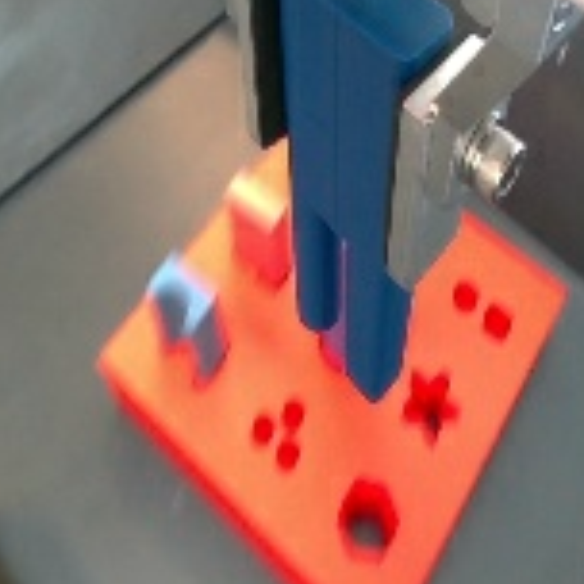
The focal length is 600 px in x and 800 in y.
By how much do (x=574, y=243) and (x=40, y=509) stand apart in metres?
0.424

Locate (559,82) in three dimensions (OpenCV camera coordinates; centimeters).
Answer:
(19.7, -11.6, 43.2)

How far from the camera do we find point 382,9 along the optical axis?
0.113 meters

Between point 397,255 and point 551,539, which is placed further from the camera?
point 551,539

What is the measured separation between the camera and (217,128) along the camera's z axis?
21.94 inches

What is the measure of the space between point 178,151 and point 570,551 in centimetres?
39.7

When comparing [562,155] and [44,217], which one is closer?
[562,155]

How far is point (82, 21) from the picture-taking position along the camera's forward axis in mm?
554

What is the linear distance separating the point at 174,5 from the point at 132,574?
404mm

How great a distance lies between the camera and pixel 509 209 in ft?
1.633

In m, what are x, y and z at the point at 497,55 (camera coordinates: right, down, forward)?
(0.035, -0.030, 0.100)

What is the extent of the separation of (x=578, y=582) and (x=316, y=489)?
7.06 inches

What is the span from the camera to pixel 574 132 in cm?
43.7

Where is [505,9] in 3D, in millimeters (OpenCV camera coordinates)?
(34, -34, 95)

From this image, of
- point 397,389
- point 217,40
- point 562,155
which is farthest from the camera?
point 217,40

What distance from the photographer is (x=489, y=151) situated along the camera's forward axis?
0.332ft

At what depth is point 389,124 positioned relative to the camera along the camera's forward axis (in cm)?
11.5

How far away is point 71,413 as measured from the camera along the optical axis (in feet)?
1.447

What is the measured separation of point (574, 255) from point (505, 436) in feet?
0.441

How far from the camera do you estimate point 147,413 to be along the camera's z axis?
38.8 cm

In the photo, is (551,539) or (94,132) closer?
(551,539)

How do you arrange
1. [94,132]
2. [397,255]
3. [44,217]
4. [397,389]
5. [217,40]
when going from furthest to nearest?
[217,40]
[94,132]
[44,217]
[397,389]
[397,255]

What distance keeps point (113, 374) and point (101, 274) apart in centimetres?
11.2
